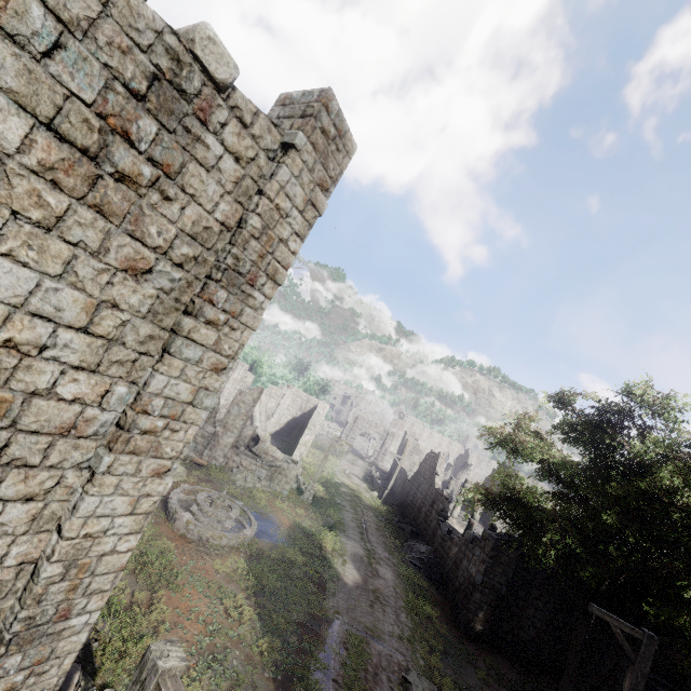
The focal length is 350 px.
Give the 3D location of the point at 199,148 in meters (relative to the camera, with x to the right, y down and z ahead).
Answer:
(-2.09, -2.82, 4.95)

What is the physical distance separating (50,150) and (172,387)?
11.0 feet

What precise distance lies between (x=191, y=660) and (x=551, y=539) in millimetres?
13472

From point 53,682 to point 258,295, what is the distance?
23.1 ft

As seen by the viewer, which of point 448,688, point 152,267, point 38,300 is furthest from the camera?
point 448,688

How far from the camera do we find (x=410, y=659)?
1263 centimetres

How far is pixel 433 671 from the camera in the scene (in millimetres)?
12742

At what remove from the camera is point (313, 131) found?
6.07 m

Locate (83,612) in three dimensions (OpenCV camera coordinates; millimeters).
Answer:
(-4198, 4284, 5539)

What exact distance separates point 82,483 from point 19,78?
506 centimetres

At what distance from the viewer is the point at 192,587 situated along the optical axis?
11047 mm

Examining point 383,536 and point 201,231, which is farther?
point 383,536

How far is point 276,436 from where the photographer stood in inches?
1549

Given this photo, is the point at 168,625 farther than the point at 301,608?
No

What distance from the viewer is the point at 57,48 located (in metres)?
3.55

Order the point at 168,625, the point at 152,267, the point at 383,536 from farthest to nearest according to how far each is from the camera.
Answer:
the point at 383,536
the point at 168,625
the point at 152,267

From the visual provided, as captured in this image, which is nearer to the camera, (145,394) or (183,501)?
(145,394)

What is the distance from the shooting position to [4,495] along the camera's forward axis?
4453 millimetres

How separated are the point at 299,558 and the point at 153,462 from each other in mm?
12469

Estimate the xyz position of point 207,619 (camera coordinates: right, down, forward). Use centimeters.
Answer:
(-404, 803, 1014)

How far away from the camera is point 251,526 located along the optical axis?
51.5 ft

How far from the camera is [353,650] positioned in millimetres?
11664

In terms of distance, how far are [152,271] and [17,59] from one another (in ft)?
7.90
